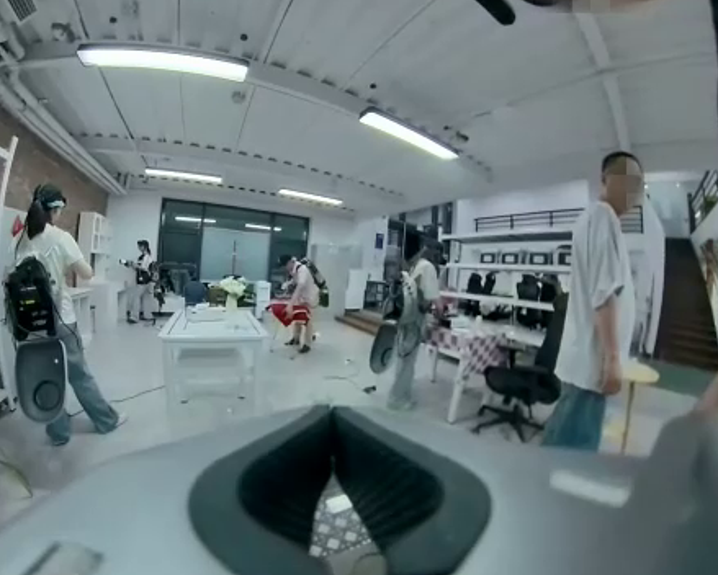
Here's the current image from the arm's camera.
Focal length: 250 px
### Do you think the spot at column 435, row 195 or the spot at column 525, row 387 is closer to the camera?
spot at column 525, row 387

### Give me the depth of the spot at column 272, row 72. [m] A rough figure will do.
1.5

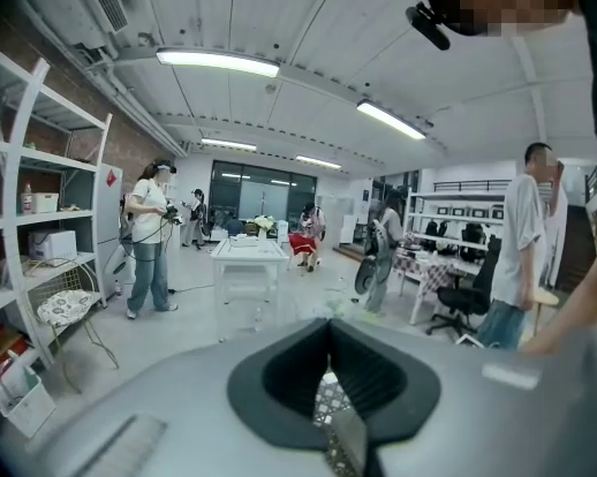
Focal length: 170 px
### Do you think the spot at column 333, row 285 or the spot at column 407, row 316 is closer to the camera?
spot at column 407, row 316

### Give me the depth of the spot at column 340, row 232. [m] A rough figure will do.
5.7

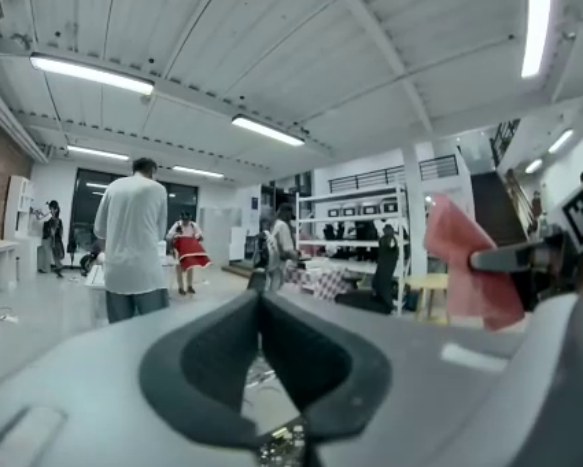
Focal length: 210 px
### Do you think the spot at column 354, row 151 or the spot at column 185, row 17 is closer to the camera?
spot at column 185, row 17

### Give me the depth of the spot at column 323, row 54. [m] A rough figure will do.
1.6

